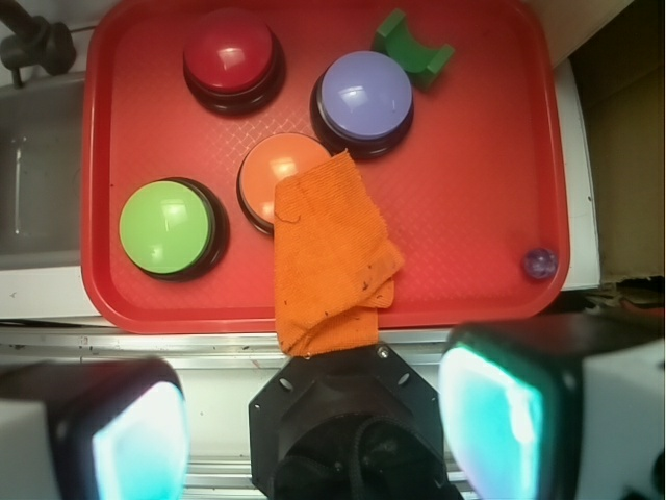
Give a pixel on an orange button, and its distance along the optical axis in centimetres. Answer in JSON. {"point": [273, 173], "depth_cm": 25.6}
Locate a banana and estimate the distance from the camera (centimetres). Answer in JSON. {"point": null, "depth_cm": null}
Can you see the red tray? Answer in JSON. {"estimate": true}
